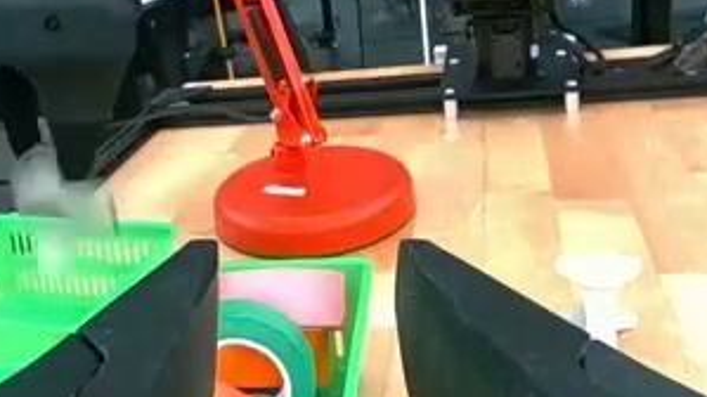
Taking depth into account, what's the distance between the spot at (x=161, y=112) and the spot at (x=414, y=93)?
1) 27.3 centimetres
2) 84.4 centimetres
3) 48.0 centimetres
1
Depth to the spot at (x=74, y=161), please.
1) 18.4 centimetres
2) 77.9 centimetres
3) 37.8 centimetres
3
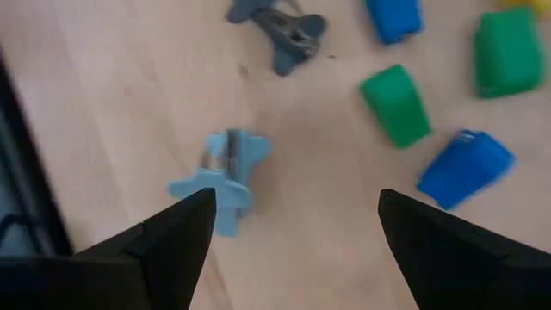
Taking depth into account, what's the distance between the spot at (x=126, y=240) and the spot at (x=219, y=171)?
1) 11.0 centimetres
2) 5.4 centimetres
2
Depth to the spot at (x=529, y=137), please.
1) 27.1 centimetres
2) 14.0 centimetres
2
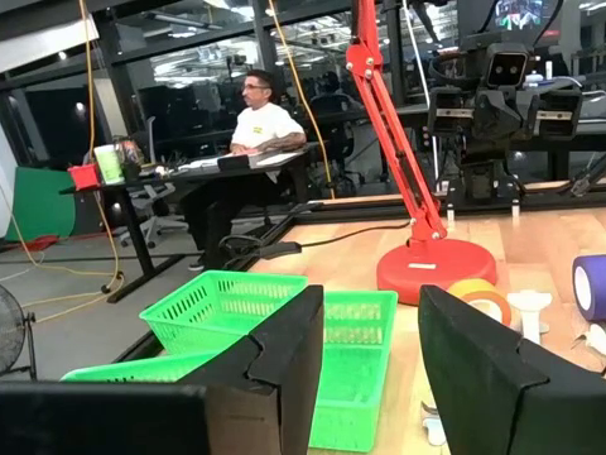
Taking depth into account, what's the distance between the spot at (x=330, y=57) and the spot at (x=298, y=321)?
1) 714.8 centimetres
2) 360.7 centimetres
2
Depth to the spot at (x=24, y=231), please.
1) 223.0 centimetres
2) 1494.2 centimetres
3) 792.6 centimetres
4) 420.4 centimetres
4
